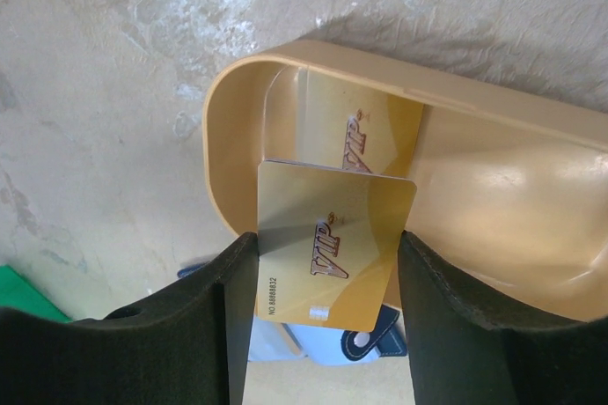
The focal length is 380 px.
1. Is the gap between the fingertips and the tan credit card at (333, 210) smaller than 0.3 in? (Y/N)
N.
